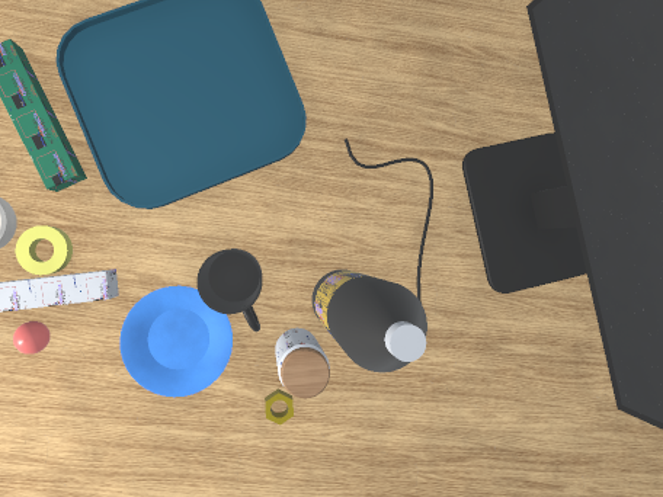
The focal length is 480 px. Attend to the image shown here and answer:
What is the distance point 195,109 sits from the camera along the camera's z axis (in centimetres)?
66.2

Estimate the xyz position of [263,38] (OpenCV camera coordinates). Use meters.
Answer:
(-0.098, -0.303, 0.676)

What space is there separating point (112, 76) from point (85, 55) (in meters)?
0.046

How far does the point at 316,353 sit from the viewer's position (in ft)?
1.823

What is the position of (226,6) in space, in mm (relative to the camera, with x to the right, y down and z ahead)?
(-151, -347, 667)

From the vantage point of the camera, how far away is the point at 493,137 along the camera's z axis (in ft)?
2.399

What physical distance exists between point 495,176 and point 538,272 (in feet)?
0.515

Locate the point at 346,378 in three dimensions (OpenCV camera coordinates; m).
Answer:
(0.021, 0.187, 0.700)

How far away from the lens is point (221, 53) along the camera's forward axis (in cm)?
66.7

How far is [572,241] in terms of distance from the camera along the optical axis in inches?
29.12

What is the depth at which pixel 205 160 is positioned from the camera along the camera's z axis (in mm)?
664

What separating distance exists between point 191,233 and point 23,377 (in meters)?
0.296

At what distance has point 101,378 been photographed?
648 millimetres

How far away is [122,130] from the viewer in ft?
2.123

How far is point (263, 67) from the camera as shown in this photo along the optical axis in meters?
0.676
